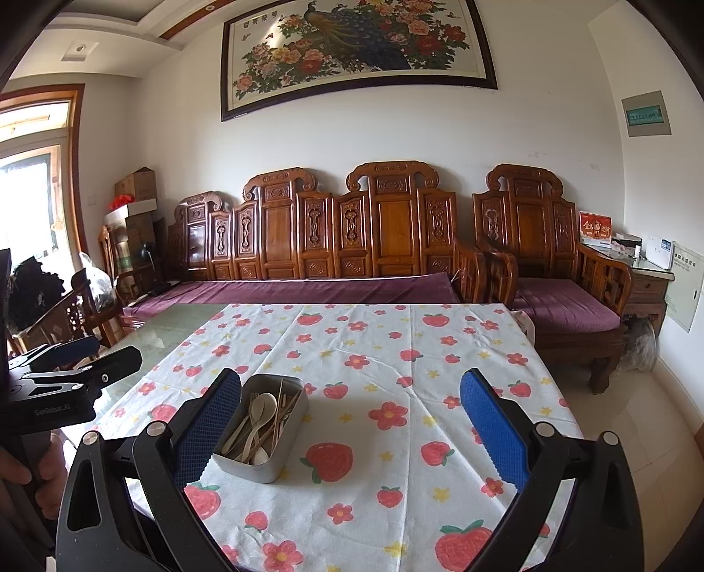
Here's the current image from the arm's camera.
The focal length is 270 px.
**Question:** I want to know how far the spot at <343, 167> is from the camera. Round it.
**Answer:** about 1.5 metres

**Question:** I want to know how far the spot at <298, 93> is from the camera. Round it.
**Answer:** about 1.3 metres

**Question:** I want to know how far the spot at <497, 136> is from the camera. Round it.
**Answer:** about 1.2 metres

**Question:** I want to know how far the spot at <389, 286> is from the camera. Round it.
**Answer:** about 1.3 metres

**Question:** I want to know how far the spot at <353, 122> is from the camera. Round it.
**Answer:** about 1.4 metres

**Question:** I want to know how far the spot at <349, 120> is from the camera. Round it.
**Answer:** about 1.4 metres

